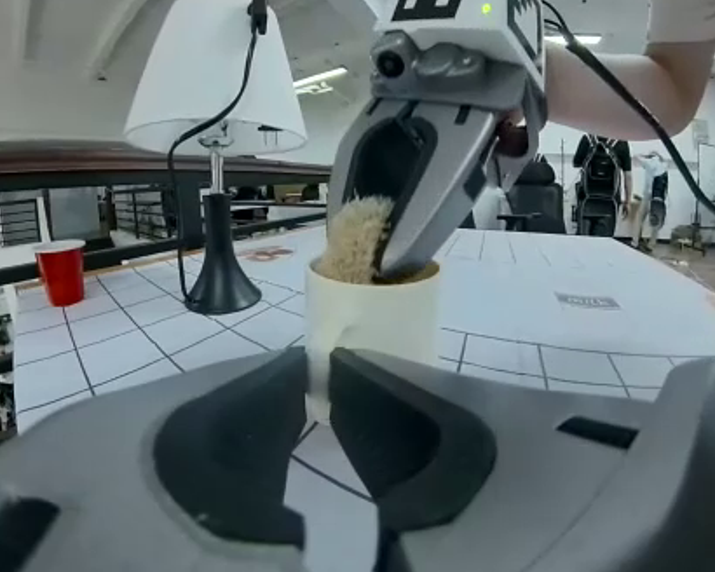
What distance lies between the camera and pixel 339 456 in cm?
14.4

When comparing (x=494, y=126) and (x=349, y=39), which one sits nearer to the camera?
(x=494, y=126)

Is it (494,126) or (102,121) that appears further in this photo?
(102,121)

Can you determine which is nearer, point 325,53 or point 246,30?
point 246,30

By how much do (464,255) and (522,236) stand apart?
0.35 m

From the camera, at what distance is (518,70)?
94 mm

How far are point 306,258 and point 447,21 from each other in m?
0.45

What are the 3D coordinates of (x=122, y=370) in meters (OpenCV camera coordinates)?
(-0.179, 0.079, 0.163)

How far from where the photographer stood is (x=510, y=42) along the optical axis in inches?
3.15

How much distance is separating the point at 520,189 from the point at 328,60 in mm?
3961

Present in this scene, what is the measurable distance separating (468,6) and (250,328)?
29.6cm

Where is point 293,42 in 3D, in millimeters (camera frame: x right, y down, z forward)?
(-889, -3768, 2899)

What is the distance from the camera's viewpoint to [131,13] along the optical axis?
1.33 m

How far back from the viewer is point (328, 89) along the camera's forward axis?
3.85 metres

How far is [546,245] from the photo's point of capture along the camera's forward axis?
64.6cm

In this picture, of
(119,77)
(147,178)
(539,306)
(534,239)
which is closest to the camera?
(539,306)

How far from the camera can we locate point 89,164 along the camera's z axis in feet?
1.09

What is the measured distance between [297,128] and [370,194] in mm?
132

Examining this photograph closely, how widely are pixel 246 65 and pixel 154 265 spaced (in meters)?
0.41

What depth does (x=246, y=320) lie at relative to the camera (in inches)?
10.61

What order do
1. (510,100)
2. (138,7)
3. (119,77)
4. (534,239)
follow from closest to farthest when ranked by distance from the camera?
(510,100)
(534,239)
(138,7)
(119,77)

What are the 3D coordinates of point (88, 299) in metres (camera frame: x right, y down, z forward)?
(-0.349, 0.040, 0.248)

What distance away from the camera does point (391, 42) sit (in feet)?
0.35
